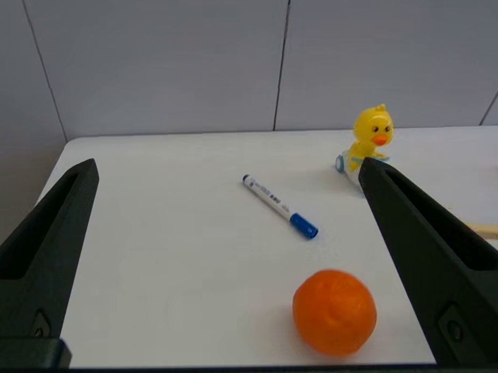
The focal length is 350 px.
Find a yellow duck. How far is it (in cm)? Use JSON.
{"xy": [373, 125], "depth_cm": 48.1}
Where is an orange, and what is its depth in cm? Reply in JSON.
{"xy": [335, 314], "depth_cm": 30.5}
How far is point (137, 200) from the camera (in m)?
0.528
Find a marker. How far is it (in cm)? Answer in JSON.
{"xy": [304, 226], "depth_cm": 46.0}
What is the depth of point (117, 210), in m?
0.512
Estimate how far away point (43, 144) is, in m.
0.683
